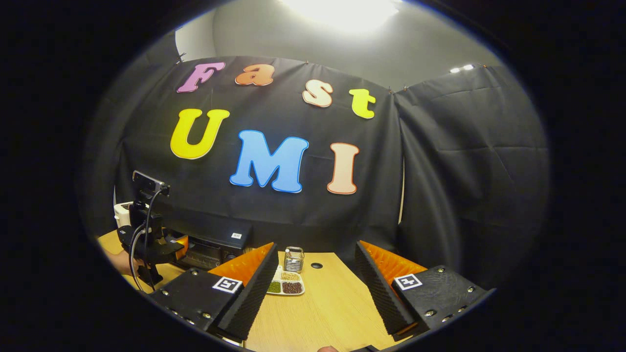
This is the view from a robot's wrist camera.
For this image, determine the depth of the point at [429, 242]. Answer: 655mm
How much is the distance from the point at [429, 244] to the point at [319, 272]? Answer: 663mm
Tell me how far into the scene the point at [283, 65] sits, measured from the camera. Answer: 775mm
